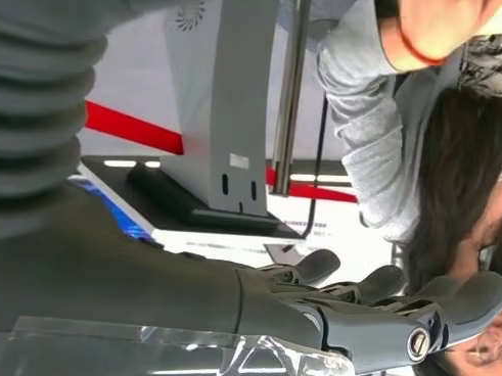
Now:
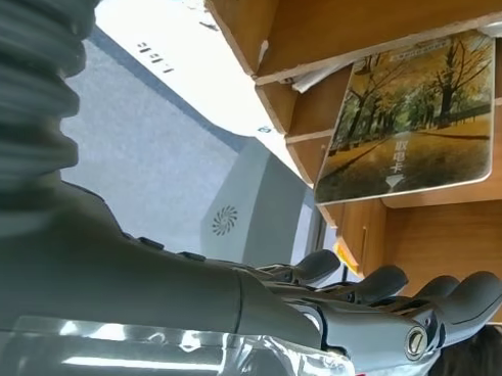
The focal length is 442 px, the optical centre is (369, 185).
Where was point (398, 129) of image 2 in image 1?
out of view
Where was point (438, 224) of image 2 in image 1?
out of view
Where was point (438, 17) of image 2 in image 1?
out of view
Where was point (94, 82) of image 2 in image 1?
out of view
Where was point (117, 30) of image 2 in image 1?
out of view
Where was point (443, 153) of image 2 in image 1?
out of view
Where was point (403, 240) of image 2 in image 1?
out of view
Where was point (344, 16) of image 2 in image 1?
out of view
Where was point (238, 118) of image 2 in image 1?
out of view
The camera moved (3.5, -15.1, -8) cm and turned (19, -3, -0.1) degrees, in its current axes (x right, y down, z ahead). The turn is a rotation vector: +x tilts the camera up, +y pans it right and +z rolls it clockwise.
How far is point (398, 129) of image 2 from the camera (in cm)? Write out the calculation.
Match in image 1: out of view, so can't triangulate
Depth ≈ 13.8 cm
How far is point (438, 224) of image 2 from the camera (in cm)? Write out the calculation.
Match in image 1: out of view, so can't triangulate
Depth ≈ 23.9 cm
